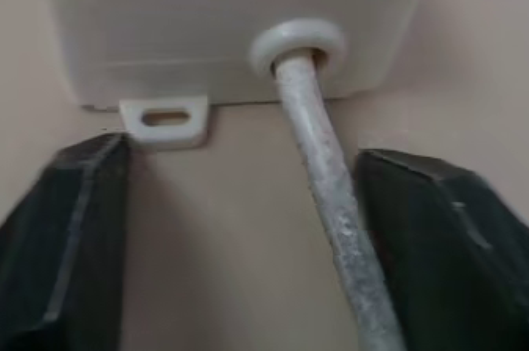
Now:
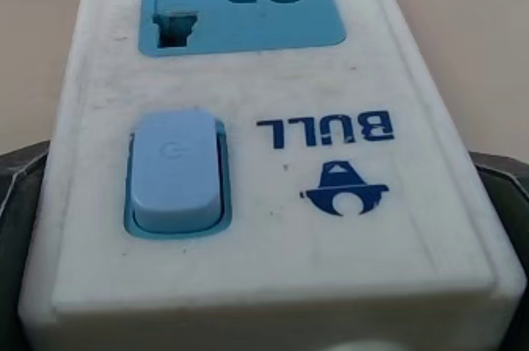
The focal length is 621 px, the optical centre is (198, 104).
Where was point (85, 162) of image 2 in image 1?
moved
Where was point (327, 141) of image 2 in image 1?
moved
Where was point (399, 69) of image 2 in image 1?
moved
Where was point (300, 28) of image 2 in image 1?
moved
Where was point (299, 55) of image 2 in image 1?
moved
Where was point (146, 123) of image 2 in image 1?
moved
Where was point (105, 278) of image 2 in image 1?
moved
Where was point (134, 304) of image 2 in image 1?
moved
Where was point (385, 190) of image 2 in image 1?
moved
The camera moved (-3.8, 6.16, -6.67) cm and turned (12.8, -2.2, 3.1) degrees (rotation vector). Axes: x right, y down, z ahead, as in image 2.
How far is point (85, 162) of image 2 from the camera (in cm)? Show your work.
Match in image 1: it moved, so can't triangulate
Depth: about 7.7 cm
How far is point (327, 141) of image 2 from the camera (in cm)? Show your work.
Match in image 1: it moved, so can't triangulate
Depth: about 7.7 cm
